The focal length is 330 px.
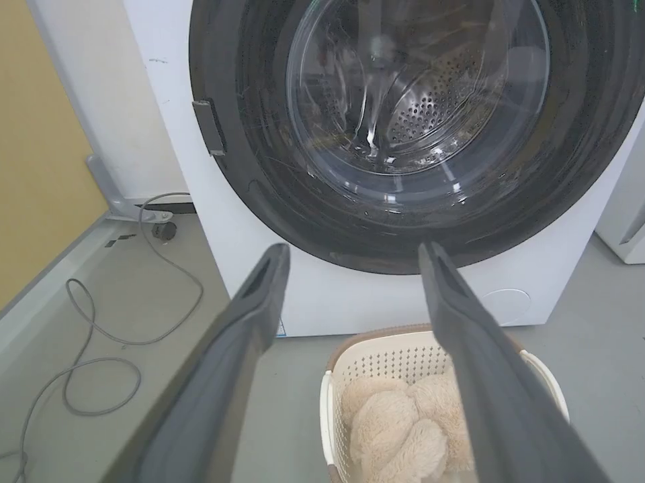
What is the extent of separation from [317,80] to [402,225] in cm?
22.0

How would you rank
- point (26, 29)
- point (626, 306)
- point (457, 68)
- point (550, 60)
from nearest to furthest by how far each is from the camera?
1. point (550, 60)
2. point (457, 68)
3. point (626, 306)
4. point (26, 29)

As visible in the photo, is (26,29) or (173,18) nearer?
(173,18)

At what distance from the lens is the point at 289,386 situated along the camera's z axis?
0.63 m

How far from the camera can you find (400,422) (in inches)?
17.17

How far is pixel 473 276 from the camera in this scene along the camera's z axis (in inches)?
21.22

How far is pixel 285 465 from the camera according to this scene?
0.53 meters

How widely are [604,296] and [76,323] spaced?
49.31 inches

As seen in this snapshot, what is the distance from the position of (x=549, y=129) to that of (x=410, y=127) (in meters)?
0.17

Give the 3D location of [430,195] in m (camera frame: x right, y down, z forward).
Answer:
(0.158, -0.067, 0.467)

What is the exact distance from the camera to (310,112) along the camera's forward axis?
0.42 metres

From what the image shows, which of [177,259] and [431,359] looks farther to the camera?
[177,259]

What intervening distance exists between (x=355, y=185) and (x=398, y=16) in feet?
0.71

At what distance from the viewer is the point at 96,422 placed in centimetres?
63.1

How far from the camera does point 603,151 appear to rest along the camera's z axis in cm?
34.3

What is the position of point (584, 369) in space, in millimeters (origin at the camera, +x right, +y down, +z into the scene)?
(500, 249, 567)

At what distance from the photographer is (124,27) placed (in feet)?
2.64

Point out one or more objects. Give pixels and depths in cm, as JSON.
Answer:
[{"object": "door", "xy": [418, 114], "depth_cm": 43.4}, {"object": "yellow wall", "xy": [1, 167], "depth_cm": 76.7}]
